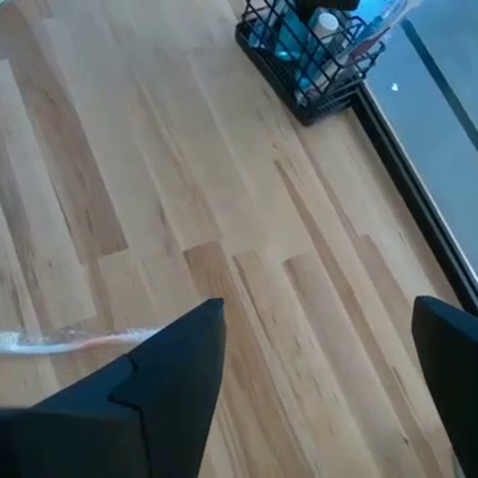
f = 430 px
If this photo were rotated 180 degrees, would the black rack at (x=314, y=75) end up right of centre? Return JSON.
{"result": "no"}
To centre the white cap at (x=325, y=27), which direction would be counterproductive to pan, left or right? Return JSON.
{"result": "left"}
